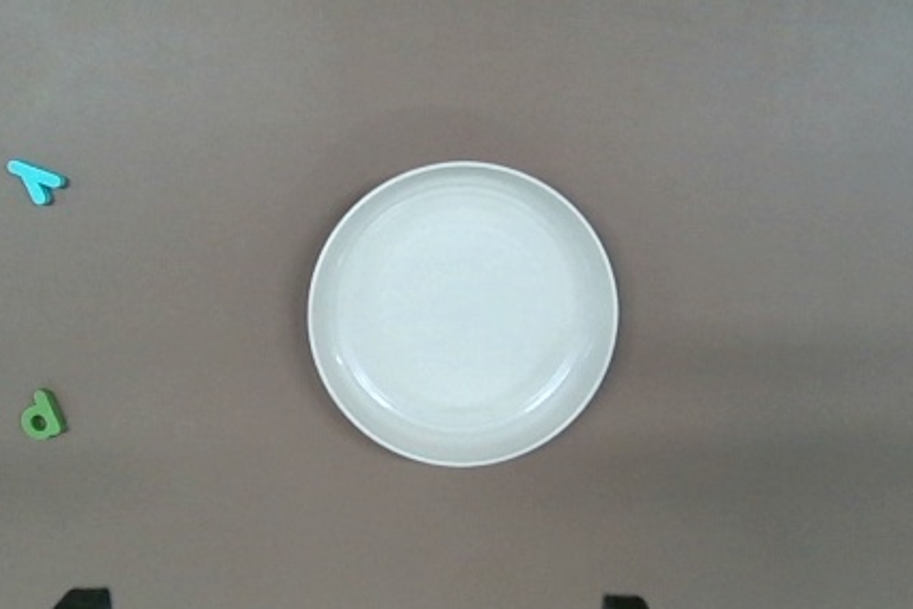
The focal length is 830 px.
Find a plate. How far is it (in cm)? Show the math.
Pixel: (464, 294)
Opposite edges: (354, 422), (570, 206)
Size in pixels = √((570 - 354)² + (422 - 206)²) = 305 px
Physical size ≈ 19.8 cm
Distance from the camera = focal length × physical size / size in pixels = 830 × 19.8 / 305 = 53.9 cm
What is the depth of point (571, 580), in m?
0.591
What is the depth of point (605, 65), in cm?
52.8
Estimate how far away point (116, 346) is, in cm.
55.9
